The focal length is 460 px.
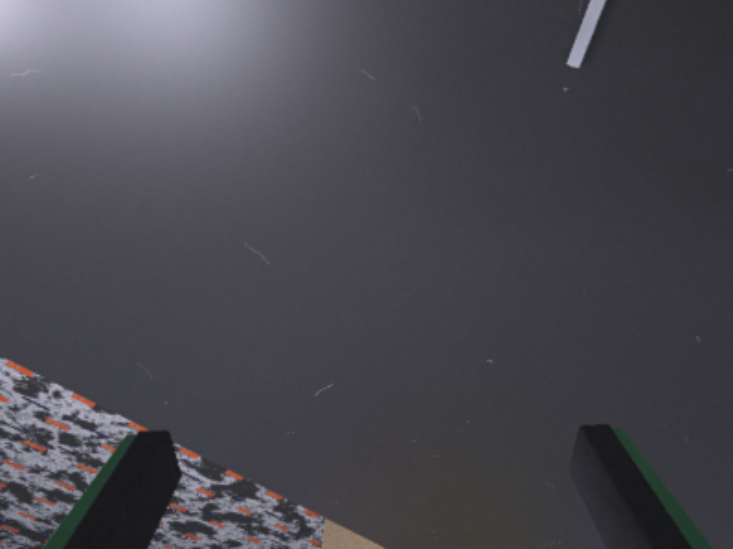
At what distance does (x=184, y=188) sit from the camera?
0.820ft

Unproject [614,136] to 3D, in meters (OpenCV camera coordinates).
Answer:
(0.120, -0.066, 0.222)

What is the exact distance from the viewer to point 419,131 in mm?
226

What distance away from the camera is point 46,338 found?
1.057 ft

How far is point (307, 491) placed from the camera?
0.429m

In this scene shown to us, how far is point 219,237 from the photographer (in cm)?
26.7

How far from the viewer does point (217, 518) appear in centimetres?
186.5

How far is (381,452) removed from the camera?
38.5 centimetres

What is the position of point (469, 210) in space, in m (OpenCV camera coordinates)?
(0.056, -0.034, 0.248)

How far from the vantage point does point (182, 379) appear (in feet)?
1.117

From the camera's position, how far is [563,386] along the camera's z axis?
326mm
